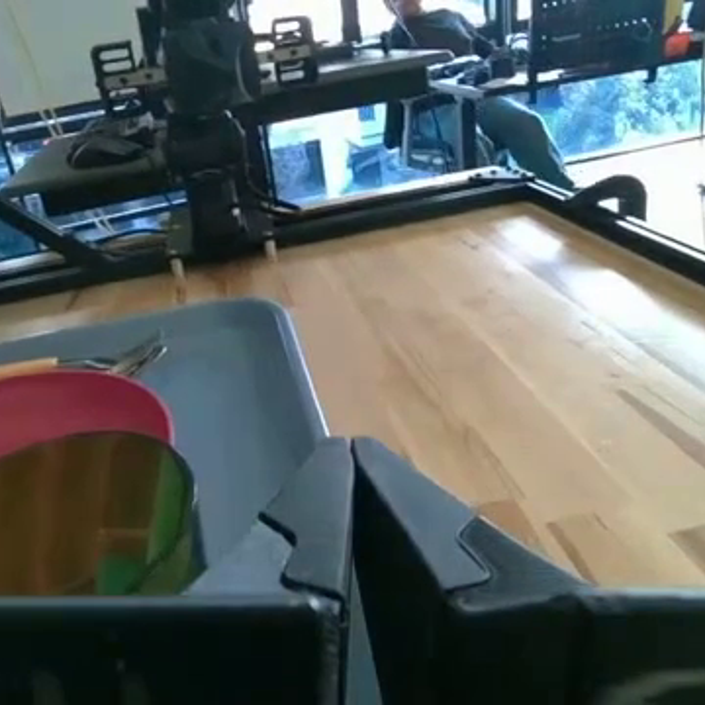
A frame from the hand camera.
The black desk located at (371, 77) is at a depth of 107.2 cm.
